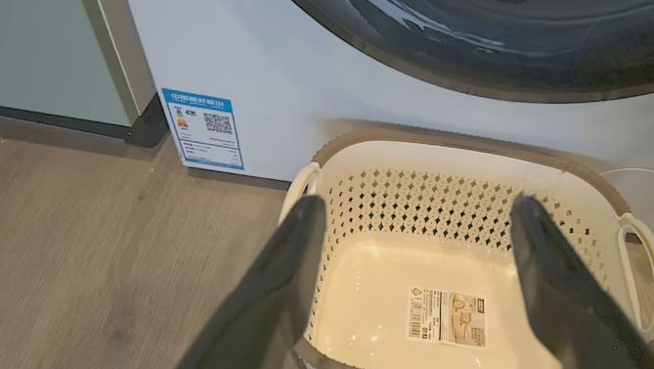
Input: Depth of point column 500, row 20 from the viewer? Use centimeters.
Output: about 30.2 centimeters
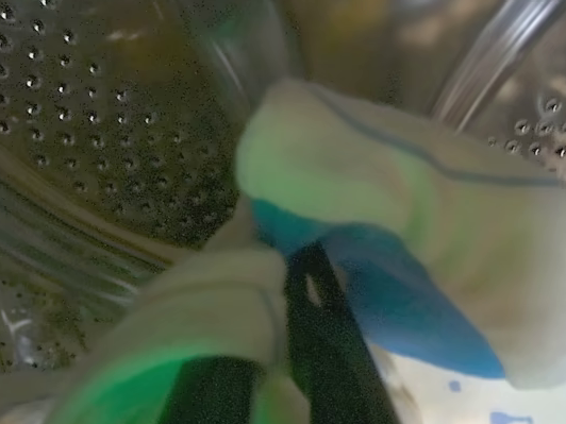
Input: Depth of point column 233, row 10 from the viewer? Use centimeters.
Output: about 24.4 centimeters
